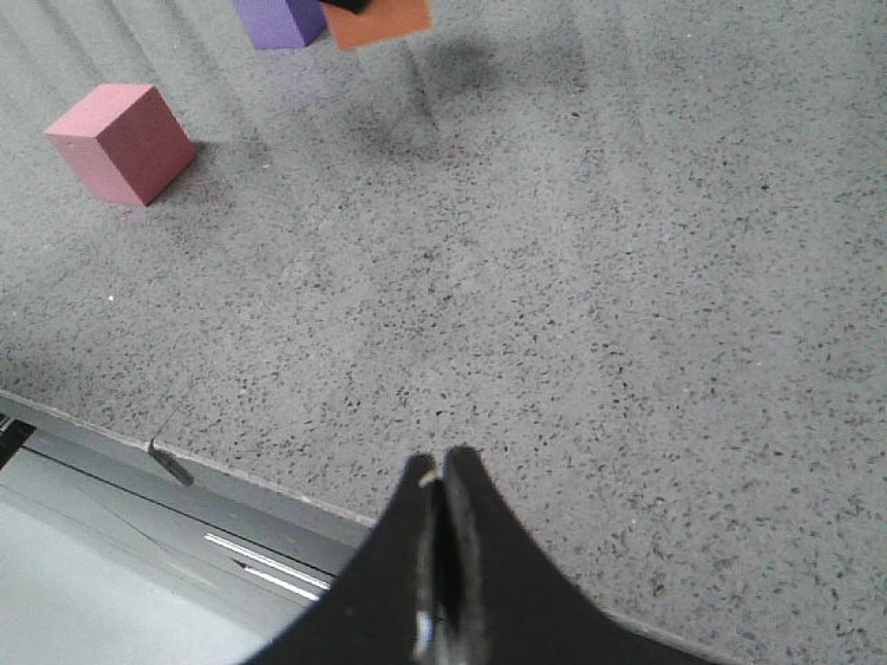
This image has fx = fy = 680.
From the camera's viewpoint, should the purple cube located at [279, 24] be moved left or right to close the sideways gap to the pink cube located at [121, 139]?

left

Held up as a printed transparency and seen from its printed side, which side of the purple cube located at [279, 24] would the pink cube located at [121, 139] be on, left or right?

left

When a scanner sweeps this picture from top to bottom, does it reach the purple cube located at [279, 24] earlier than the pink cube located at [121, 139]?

yes

